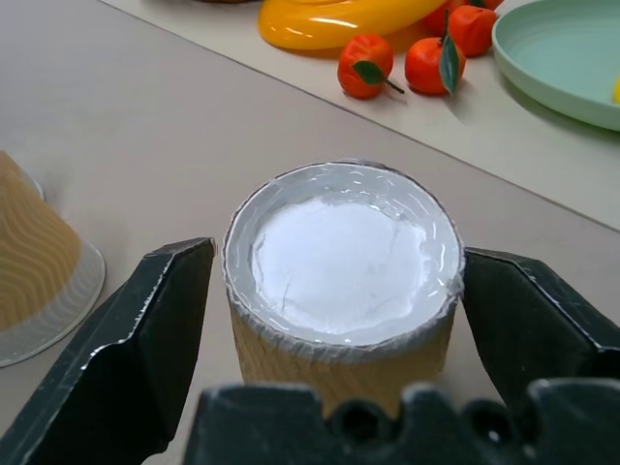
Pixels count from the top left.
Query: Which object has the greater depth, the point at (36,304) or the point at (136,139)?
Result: The point at (136,139)
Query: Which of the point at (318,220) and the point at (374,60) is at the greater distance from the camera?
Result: The point at (374,60)
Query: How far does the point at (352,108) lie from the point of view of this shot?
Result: 271 mm
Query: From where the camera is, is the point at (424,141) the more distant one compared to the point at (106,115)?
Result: No
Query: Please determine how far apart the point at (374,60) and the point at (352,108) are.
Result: 34 mm
